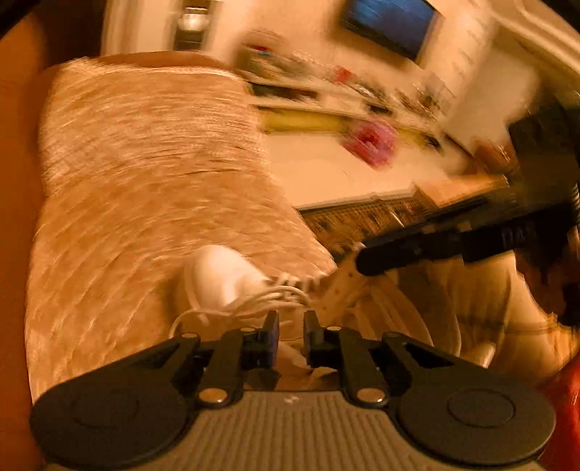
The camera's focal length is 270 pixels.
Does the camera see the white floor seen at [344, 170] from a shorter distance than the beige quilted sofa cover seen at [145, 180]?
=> Nope.
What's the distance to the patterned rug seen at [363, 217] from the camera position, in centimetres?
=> Its depth is about 125.2 cm.
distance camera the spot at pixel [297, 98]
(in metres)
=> 1.548 m, roughly.
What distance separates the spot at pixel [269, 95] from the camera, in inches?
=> I'd say 56.7 in.
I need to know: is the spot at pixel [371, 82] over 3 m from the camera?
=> Nope.
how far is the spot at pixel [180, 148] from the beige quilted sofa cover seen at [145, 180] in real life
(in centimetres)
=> About 11.5 cm apart.
